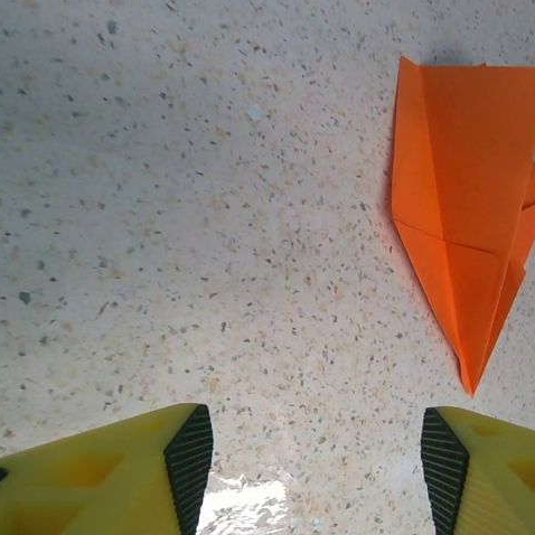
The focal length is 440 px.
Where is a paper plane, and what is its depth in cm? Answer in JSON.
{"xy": [469, 210], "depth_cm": 24.8}
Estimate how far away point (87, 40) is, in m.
0.16
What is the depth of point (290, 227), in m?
0.21
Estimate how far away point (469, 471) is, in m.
0.07
